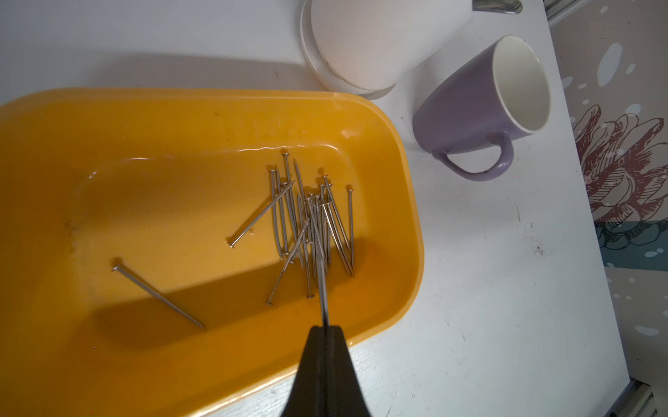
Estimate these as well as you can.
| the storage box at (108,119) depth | 127 mm |
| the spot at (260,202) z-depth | 203 mm |
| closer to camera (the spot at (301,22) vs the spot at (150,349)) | the spot at (150,349) |
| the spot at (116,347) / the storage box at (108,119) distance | 139 mm |
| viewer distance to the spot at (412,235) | 187 mm |
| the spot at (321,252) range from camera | 207 mm |
